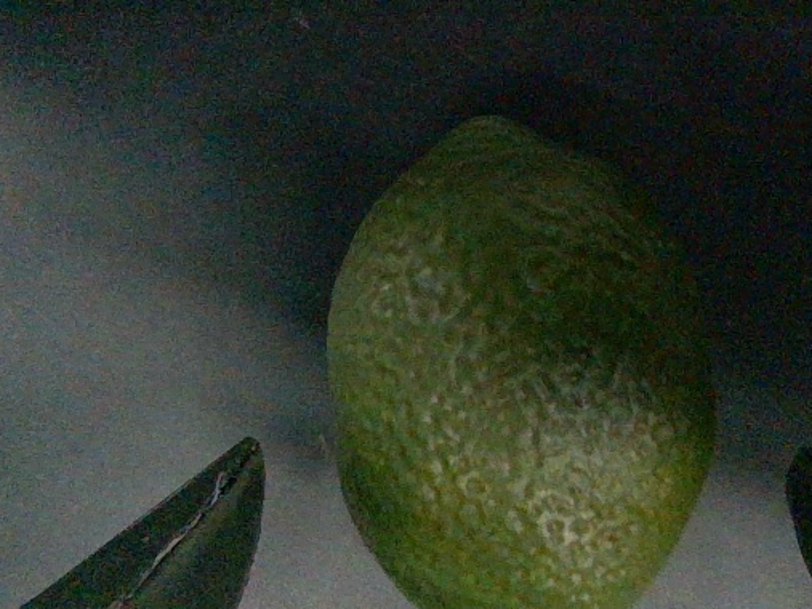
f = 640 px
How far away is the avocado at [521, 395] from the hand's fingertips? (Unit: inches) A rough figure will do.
roughly 1 inch
